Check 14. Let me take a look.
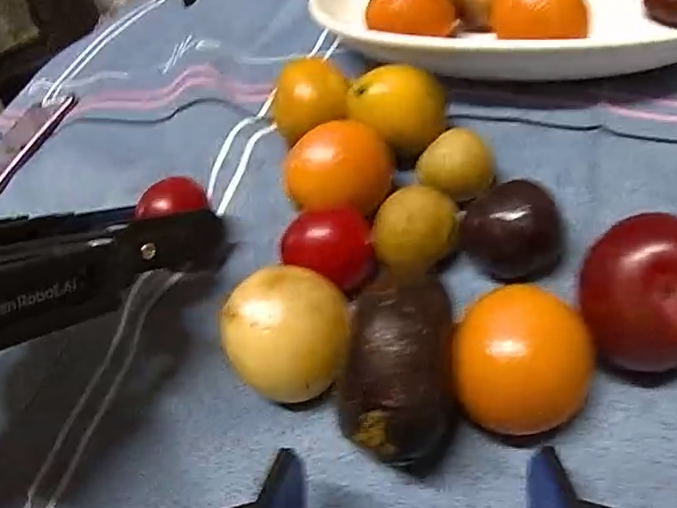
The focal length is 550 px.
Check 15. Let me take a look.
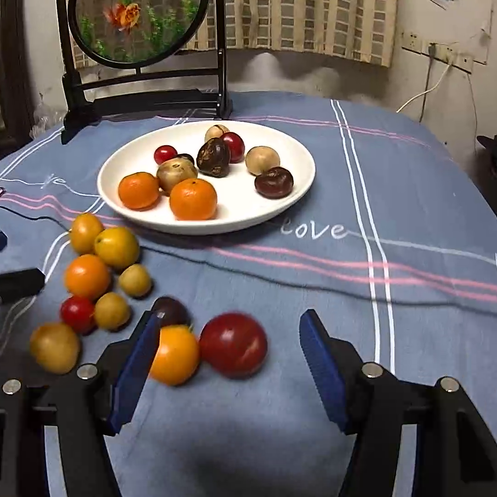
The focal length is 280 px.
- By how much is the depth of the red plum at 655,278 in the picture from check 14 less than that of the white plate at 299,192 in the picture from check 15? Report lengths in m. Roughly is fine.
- 0.14 metres
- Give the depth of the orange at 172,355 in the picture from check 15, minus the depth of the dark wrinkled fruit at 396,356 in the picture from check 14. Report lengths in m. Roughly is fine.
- 0.04 metres
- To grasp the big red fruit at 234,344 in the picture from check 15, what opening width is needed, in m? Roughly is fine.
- 0.04 metres
